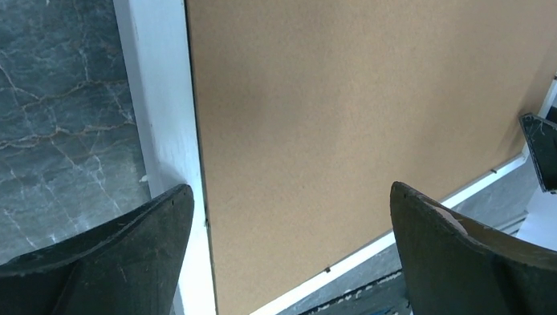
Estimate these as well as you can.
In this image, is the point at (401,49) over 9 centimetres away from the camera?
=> yes
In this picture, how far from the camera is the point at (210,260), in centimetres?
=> approximately 19.7 centimetres
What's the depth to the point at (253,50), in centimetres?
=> approximately 15.2 centimetres
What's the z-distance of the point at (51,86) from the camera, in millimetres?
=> approximately 129 millimetres
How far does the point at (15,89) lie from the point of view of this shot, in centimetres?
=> approximately 12.4 centimetres
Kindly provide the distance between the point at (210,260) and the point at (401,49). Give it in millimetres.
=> approximately 167 millimetres
